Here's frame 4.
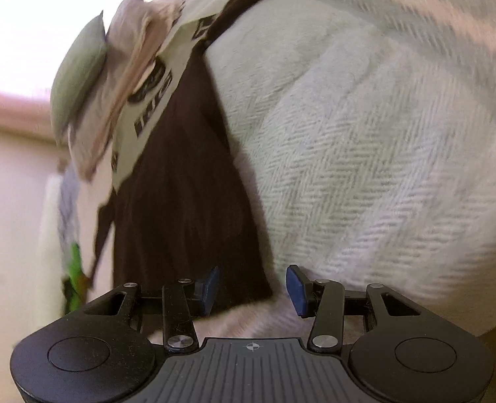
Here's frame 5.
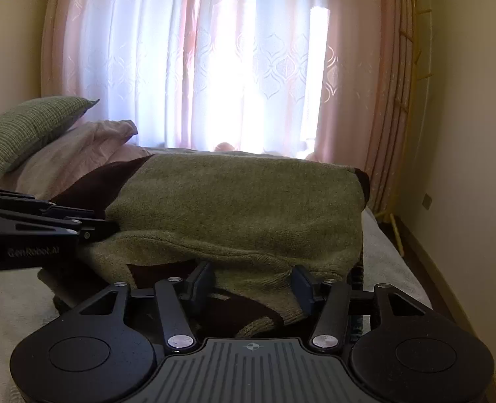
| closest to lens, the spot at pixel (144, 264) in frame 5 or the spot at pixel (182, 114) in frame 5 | The spot at pixel (144, 264) in frame 5. |
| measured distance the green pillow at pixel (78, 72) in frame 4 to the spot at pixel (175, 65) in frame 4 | 46.3 centimetres. |
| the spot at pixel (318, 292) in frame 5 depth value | 9.3 centimetres. |
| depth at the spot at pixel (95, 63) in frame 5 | 124.0 centimetres. |
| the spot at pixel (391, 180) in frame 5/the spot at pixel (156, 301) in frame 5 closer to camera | The spot at pixel (156, 301) in frame 5. |
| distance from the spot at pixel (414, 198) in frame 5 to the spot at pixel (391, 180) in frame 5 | 28.8 centimetres. |
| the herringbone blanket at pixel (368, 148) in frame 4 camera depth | 13.7 centimetres. |
